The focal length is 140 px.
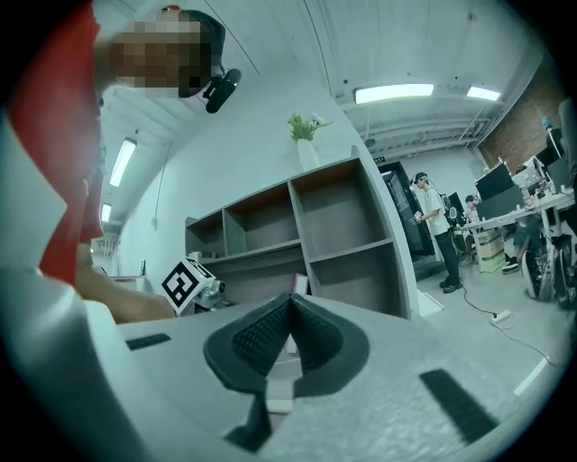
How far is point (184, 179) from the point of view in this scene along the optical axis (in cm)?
102.0

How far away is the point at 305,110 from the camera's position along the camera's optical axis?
2.171 ft

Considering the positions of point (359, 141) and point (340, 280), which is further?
point (359, 141)

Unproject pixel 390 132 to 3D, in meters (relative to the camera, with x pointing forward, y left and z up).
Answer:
(1.927, -1.921, 1.821)

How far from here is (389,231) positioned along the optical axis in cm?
32.9

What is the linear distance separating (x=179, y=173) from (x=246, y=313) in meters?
1.596

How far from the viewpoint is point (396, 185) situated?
2.875 m

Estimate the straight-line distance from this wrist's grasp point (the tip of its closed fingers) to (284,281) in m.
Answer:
0.461

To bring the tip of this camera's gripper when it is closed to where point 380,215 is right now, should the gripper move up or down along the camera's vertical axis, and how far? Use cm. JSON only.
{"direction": "up", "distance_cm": 8.9}

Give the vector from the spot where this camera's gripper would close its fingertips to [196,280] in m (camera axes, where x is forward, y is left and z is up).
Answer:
(0.060, 0.127, -0.023)

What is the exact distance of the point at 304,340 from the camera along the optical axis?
8.5 centimetres

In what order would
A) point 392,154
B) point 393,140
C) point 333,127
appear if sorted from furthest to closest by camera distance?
point 392,154 > point 393,140 > point 333,127

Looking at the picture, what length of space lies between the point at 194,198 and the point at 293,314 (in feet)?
3.628

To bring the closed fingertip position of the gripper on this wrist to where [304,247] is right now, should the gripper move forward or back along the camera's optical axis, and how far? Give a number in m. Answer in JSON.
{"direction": "forward", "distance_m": 0.293}

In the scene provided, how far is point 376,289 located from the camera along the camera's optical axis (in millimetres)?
413

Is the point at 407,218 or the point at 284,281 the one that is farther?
the point at 407,218

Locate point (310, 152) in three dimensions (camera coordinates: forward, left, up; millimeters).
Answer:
(489, -79, 290)

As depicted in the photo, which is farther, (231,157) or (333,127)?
(231,157)

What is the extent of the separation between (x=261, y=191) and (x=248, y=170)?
322mm

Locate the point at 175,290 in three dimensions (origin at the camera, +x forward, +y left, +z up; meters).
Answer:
(0.155, 0.169, -0.093)

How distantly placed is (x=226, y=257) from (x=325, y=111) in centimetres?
89.3

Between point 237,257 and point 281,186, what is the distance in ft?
1.024

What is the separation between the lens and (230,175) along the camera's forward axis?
30.35 inches

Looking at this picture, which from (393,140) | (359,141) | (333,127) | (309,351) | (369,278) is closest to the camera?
(309,351)

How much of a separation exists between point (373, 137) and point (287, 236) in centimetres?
275.9

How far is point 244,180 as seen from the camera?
2.357 feet

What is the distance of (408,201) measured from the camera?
8.676 ft
